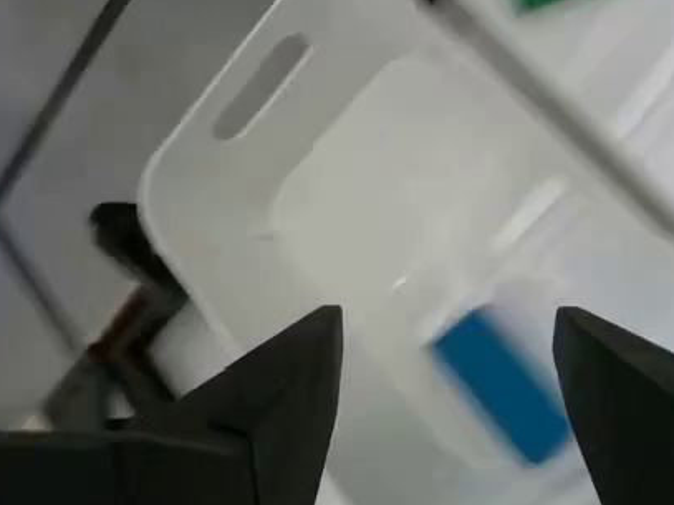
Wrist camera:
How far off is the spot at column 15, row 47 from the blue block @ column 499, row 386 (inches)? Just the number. 75.1
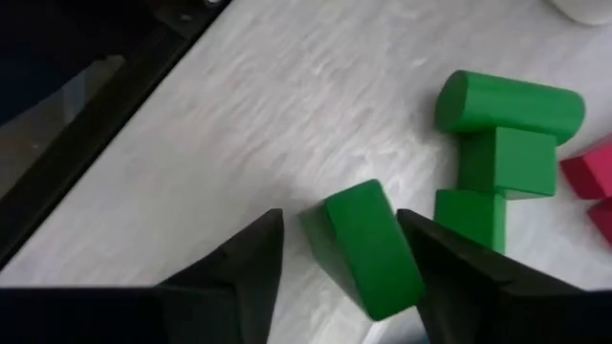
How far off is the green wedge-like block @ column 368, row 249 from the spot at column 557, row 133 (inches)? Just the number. 5.6
